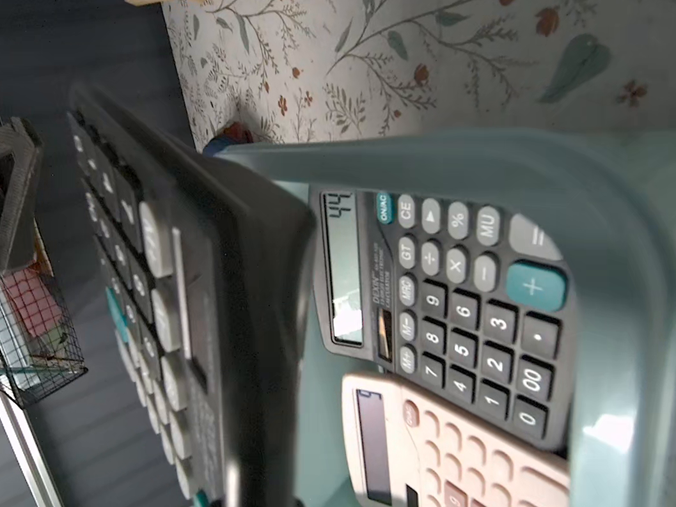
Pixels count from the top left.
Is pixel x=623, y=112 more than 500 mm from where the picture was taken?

no

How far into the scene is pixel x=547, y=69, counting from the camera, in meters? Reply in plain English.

Measured from the camera, pixel x=547, y=69 is 0.237 m away.

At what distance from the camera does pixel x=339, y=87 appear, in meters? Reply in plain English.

In this image, the depth of pixel x=339, y=87 is roughly 0.359 m.

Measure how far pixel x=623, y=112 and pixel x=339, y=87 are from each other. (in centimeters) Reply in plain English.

The vector from pixel x=623, y=112 to pixel x=339, y=87 has a length of 20.0 cm.

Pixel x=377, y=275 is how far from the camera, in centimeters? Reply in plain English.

Pixel x=377, y=275 sits 26.3 cm from the camera.

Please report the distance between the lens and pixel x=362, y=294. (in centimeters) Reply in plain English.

The camera is separated from pixel x=362, y=294 by 27.3 cm.

